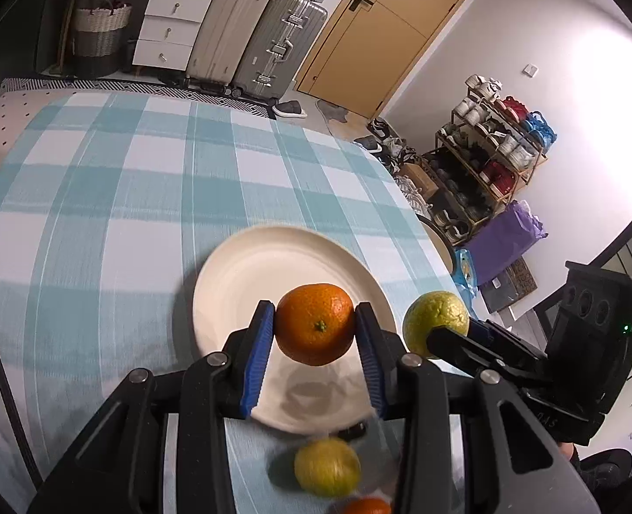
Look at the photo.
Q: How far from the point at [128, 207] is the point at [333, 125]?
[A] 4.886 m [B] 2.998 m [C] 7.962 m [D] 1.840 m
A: D
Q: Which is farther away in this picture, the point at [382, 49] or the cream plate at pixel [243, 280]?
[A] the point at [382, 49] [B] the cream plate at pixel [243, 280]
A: A
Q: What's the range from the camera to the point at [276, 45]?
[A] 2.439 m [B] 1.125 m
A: B
